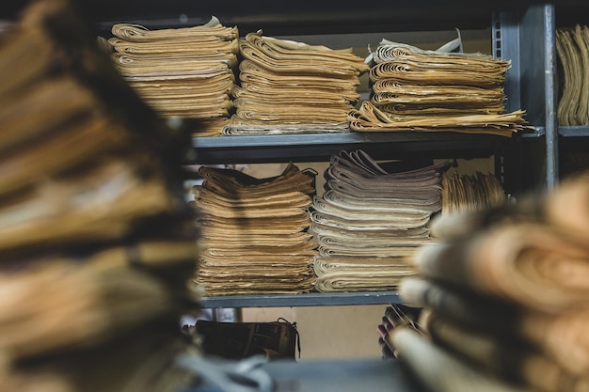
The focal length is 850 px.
The estimated depth of the bundle of aged paper @ [435, 92] from the camera is 6 ft.
Seen from the camera, the upper shelf @ [342, 141] lies at a depth of 6 ft.
Pixel [358, 130] sits 6 ft from the camera.
Seen from the camera, pixel [246, 130] lies at a depth of 7 ft.
